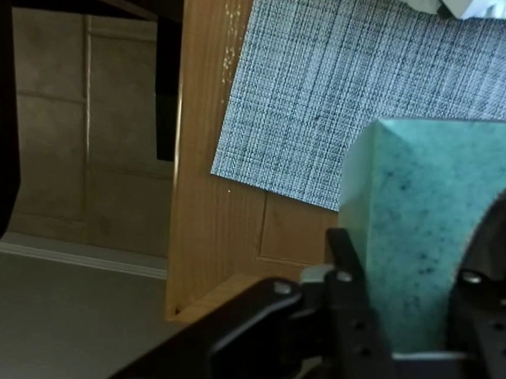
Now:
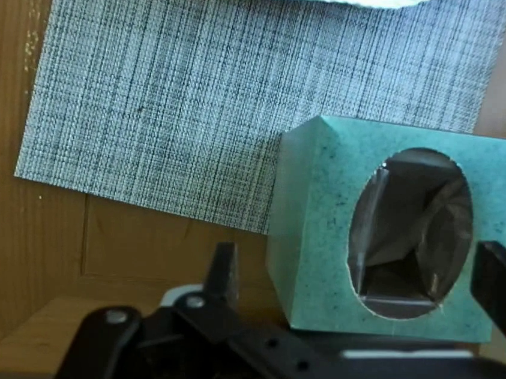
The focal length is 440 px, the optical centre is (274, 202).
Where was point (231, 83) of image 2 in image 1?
[403, 94]
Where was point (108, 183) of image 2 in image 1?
[285, 182]
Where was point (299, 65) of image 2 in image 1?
[474, 76]
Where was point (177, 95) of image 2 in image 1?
[352, 105]
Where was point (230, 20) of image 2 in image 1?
[408, 33]
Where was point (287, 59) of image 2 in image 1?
[462, 70]
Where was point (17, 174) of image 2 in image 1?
[212, 171]
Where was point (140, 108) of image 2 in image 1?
[317, 116]
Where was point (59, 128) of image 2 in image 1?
[248, 133]
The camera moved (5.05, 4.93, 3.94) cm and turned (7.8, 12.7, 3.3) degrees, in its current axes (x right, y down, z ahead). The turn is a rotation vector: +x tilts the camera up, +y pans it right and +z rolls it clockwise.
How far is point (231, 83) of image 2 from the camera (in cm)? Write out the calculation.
In image 1: (403, 94)
Lens distortion: small
Without the rotation = (403, 94) rotated by (-7.8, -12.7, -3.3) degrees = (296, 155)
Shift in y = 155 − 83 = 72 px
Pixels from centre = 155 − 202 = -47 px
Depth = (focal length × move down − pixels from centre × move ahead) ÷ shift = (440 × 4.93 − (-47) × 3.94) ÷ 72 = (2169.2 − (-185.18)) ÷ 72 = 2354.38 ÷ 72 = 32.7 cm
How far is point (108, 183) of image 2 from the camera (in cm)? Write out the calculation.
In image 1: (285, 182)
Lens distortion: small
Without the rotation = (285, 182) rotated by (-7.8, -12.7, -3.3) degrees = (187, 245)
Shift in x = 187 − 108 = 79 px
Pixels from centre = 187 − 274 = -87 px
Depth = (focal length × move right − pixels from centre × move ahead) ÷ shift = (440 × 5.05 − (-87) × 3.94) ÷ 79 = (2222 − (-342.78)) ÷ 79 = 2564.78 ÷ 79 = 32.5 cm
